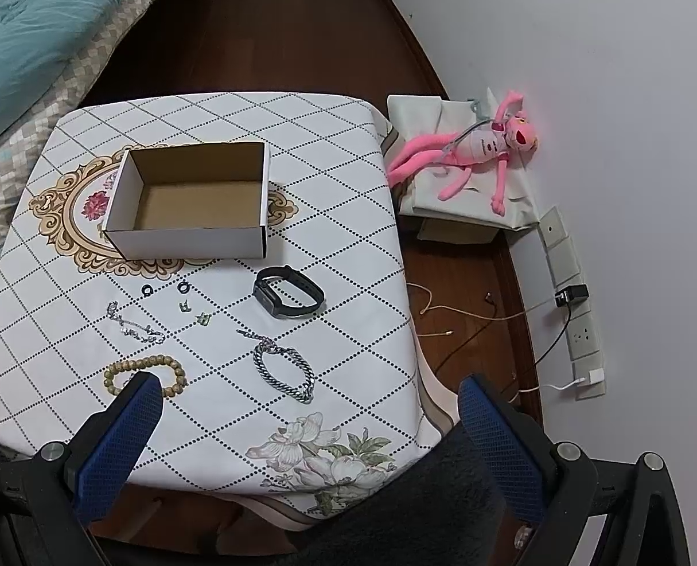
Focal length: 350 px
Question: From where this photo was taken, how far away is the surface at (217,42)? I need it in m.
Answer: 1.227 m

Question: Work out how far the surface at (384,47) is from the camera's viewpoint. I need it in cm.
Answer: 140.2 cm

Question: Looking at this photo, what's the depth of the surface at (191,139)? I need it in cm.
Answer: 45.3 cm

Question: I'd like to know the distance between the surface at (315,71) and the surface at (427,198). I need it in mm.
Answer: 827 mm

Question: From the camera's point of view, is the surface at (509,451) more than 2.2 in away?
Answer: yep

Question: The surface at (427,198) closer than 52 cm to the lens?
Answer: nope

